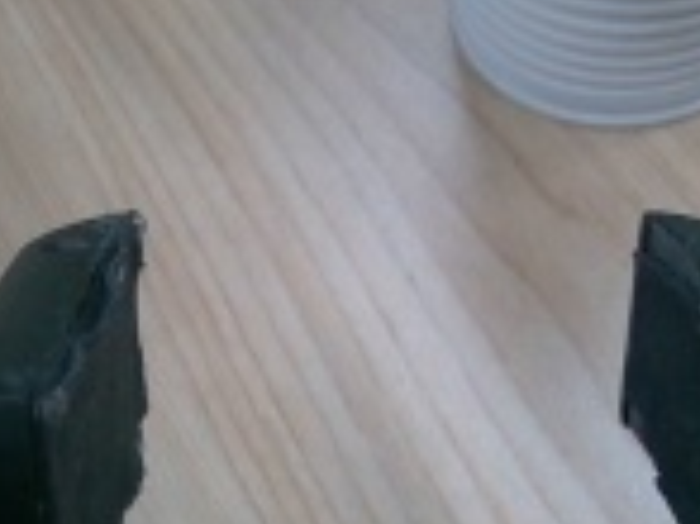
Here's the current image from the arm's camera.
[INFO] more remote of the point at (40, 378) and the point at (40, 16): the point at (40, 16)
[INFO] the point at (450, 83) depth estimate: 0.226 m
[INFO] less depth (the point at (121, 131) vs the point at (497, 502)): the point at (497, 502)
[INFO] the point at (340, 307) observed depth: 0.209 m
